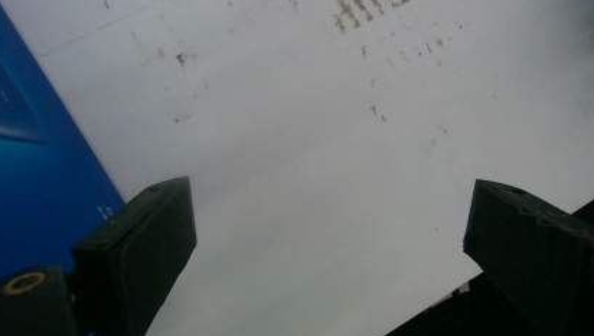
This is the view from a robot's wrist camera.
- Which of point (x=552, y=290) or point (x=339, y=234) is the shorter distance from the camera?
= point (x=552, y=290)
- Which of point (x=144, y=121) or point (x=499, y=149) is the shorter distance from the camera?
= point (x=144, y=121)
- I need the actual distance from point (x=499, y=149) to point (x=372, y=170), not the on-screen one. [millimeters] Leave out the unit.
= 112
